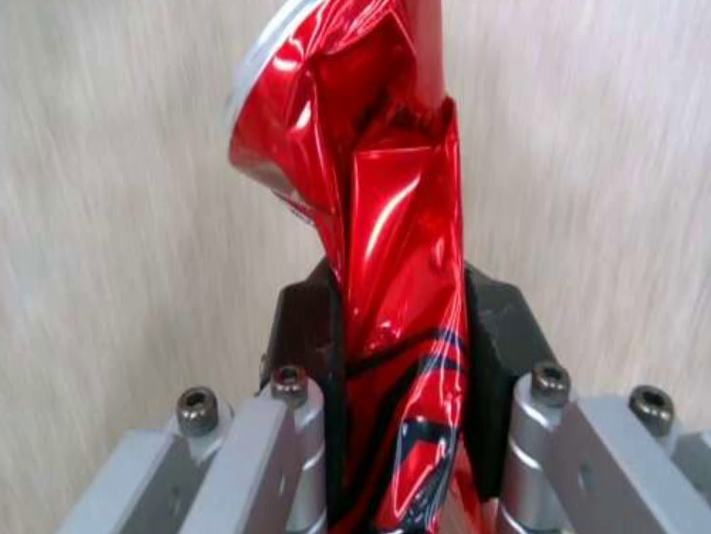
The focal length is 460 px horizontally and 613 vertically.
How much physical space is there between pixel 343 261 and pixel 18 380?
0.665 ft

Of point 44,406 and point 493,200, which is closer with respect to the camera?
point 44,406

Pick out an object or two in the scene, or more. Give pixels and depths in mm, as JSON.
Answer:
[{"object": "crushed red can", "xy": [374, 256], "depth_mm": 101}]

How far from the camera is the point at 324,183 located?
0.101 m

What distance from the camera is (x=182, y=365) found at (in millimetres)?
230

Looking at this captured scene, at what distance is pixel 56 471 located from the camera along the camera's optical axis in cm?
20.9

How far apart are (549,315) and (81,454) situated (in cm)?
24.8

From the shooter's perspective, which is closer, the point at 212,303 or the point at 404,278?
the point at 404,278

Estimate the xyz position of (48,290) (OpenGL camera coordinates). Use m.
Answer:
(-0.159, -0.009, -0.236)

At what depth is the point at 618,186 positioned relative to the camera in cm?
29.2

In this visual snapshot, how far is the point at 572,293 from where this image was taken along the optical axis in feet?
0.881

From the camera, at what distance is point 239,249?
0.834ft

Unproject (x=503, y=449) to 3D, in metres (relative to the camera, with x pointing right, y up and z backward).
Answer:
(0.030, -0.028, -0.093)

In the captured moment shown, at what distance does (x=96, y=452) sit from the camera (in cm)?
21.3

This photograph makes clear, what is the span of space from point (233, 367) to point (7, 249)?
13.0 centimetres

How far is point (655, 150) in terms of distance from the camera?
30.0 cm

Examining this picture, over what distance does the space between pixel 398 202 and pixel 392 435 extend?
38mm

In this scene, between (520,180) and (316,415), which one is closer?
(316,415)
